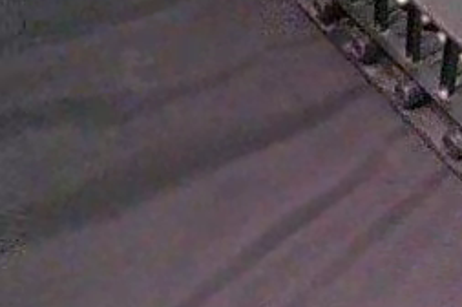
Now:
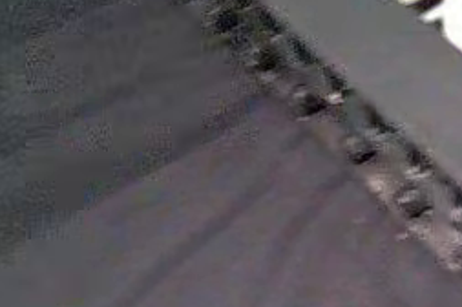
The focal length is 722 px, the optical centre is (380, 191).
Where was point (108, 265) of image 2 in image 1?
[217, 236]
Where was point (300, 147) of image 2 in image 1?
[402, 139]
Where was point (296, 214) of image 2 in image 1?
[399, 203]
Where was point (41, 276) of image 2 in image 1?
[152, 241]
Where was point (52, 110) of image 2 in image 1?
[162, 85]
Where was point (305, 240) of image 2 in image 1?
[407, 228]
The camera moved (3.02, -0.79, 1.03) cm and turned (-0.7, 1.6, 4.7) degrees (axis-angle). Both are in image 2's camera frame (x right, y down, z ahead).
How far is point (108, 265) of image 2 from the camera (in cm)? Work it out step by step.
Same point in image 1: (217, 236)
Lens distortion: small
With the camera's turn undone = (217, 236) rotated by (0.7, -1.6, -4.7) degrees = (200, 242)
Parallax in x = 200 - 108 = 92 px
Pixels from centre = 200 - 380 = -180 px
Depth = (focal length * move right - pixels from centre * move ahead) / parallax = (722 * 3.02 - (-180) * 1.03) / 92 = (2180.44 - (-185.4)) / 92 = 2365.84 / 92 = 25.7 cm
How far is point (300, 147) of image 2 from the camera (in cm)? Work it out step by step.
Same point in image 1: (402, 139)
Lens distortion: small
With the camera's turn undone = (402, 139) rotated by (0.7, -1.6, -4.7) degrees = (377, 129)
Parallax in x = 377 - 300 = 77 px
Pixels from centre = 377 - 380 = -3 px
Depth = (focal length * move right - pixels from centre * move ahead) / parallax = (722 * 3.02 - (-3) * 1.03) / 77 = (2180.44 - (-3.09)) / 77 = 2183.53 / 77 = 28.4 cm
